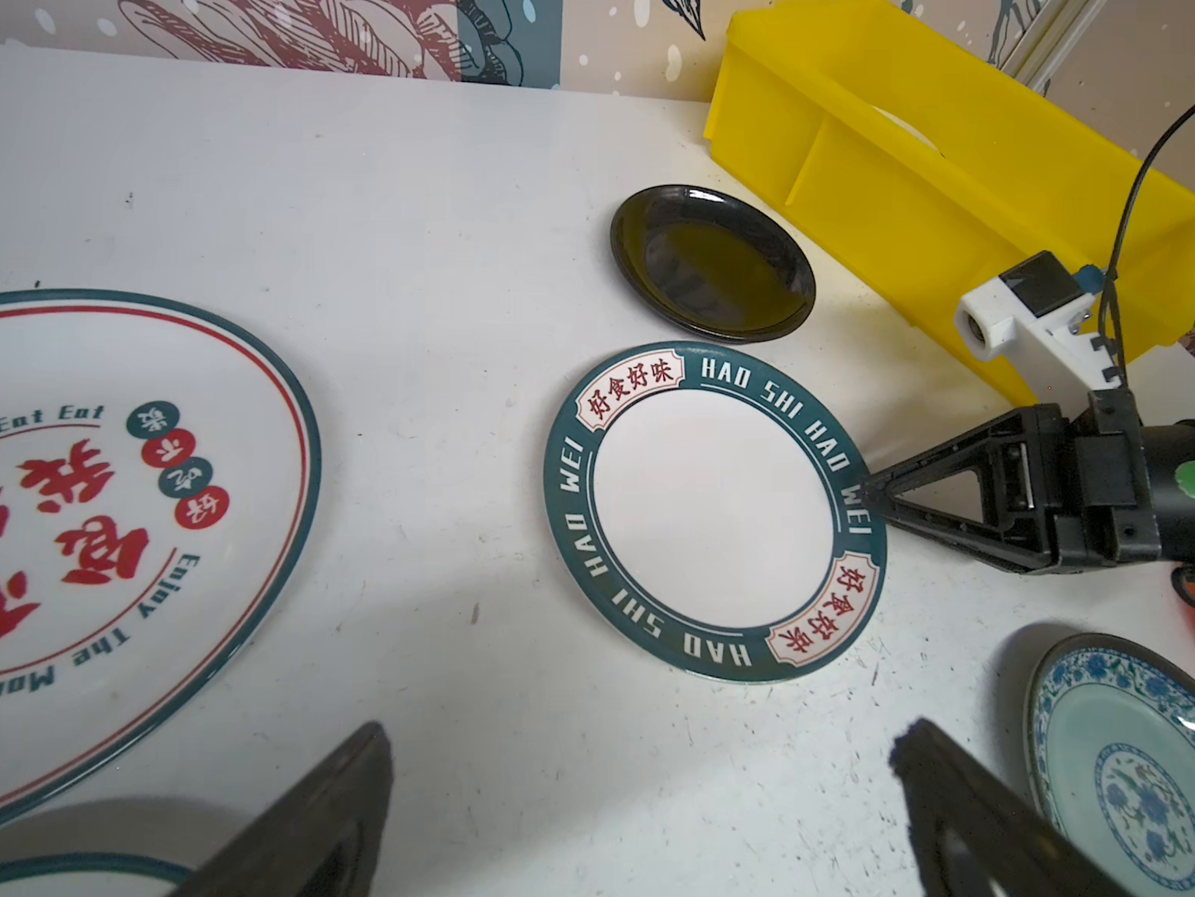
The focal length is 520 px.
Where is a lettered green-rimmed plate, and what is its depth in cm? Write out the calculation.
Location: (720, 539)
Edges: (568, 395), (863, 628)
Span in the image = sqrt((863 - 568)^2 + (628 - 395)^2) = 376 px
True span: about 18.0 cm
Distance from the camera = focal length * true span / span in the image = 520 * 18.0 / 376 = 24.9 cm
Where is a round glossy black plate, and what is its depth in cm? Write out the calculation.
Location: (704, 254)
Edges: (614, 215), (809, 312)
Span in the image = sqrt((809 - 614)^2 + (312 - 215)^2) = 218 px
True span: about 14.6 cm
Distance from the camera = focal length * true span / span in the image = 520 * 14.6 / 218 = 34.8 cm
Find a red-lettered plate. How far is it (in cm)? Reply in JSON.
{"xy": [117, 433], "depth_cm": 21.7}
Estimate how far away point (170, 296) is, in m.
0.264
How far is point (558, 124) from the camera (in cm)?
43.6
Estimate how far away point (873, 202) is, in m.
0.383
